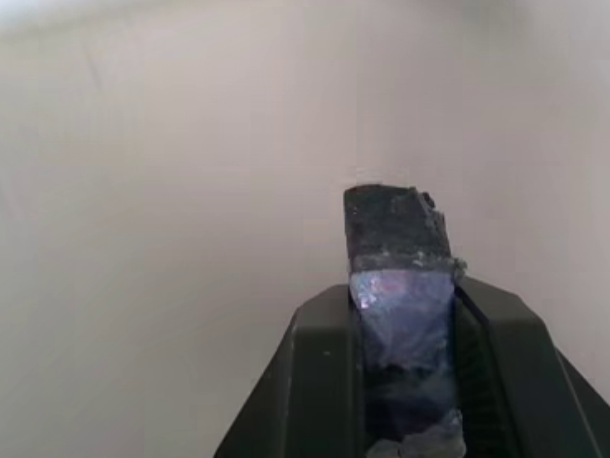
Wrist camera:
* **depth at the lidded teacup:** not found
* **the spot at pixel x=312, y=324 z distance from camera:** 7.8 cm
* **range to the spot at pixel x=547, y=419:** 6.2 cm
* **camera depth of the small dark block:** 8.9 cm
